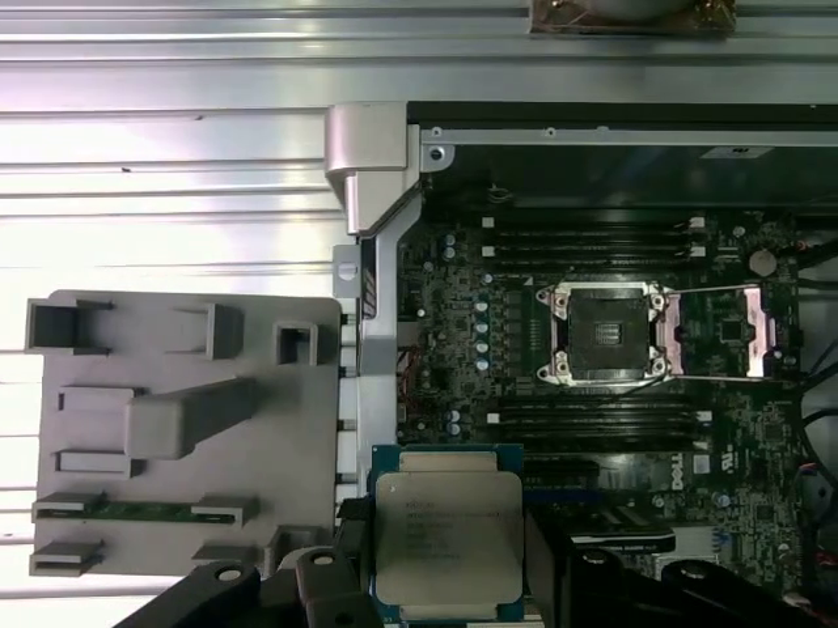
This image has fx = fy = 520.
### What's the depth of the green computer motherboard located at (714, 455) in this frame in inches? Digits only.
14.7

